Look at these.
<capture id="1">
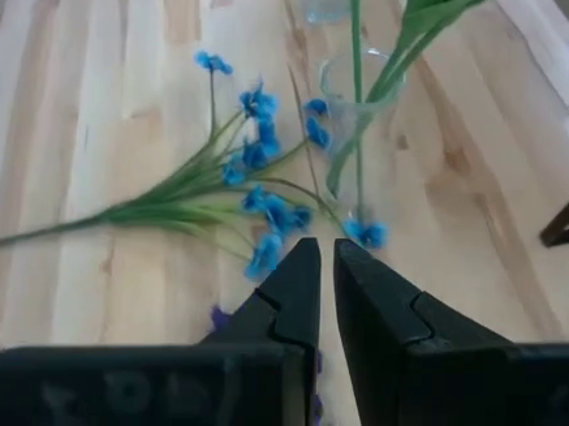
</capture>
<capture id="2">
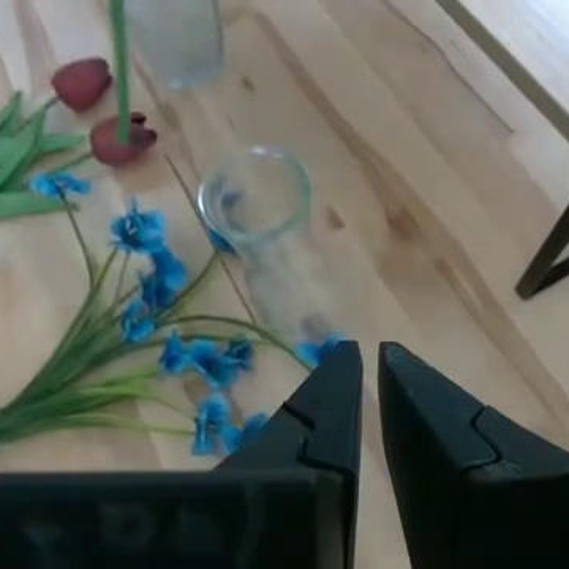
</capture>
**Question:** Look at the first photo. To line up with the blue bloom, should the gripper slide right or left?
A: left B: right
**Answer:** B: right

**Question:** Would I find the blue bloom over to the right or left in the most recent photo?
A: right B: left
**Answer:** B: left

